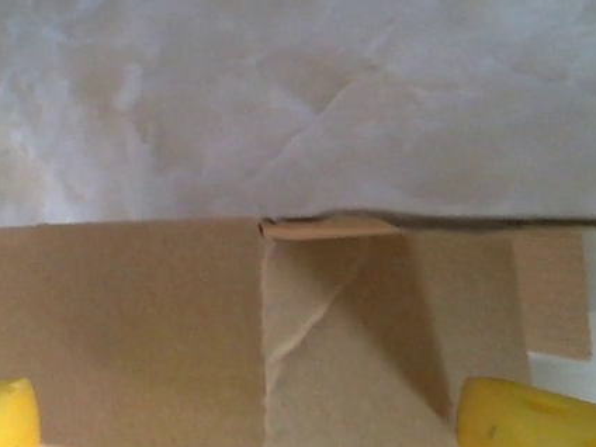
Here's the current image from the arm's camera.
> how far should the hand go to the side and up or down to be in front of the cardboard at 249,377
right 0.0 cm and up 1.0 cm
